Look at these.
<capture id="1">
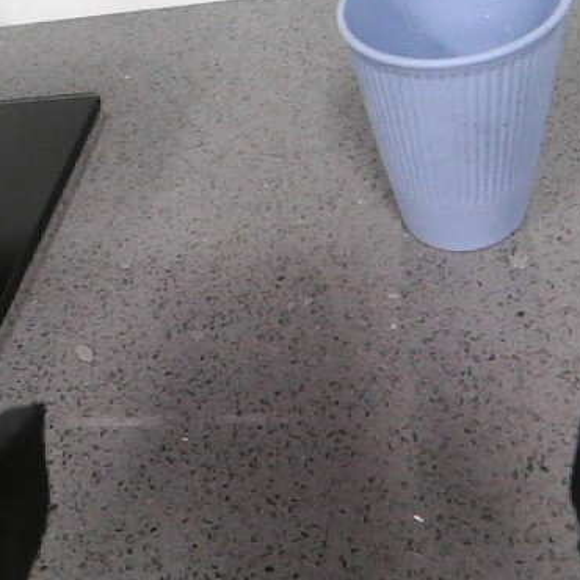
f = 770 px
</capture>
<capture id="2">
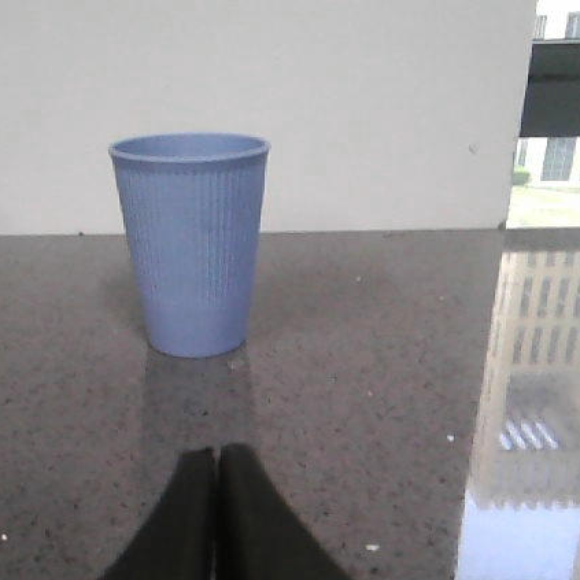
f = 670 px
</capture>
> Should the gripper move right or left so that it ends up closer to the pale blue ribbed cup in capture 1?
right
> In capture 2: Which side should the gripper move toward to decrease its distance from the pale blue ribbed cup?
left
